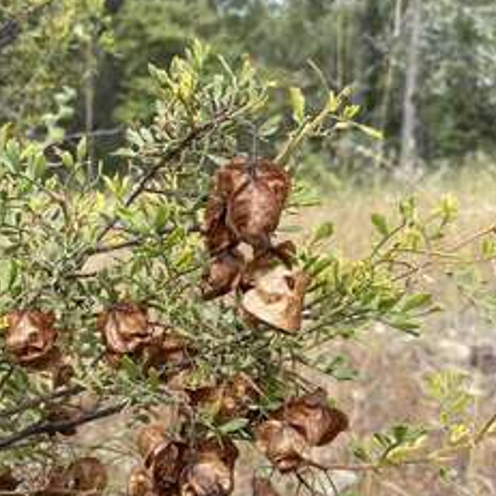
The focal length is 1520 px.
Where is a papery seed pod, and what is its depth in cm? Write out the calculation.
Pixel: (254, 198)
Edges: (252, 159), (256, 248)
Size in pixels = sqrt((256 - 252)^2 + (248 - 159)^2) = 89 px
Actual size: about 1.8 cm
Depth = focal length * actual size / size in pixels = 1520 * 1.8 / 89 = 30.7 cm
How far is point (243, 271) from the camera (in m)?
0.315
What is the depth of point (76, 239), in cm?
34.4
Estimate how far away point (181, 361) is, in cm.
33.5
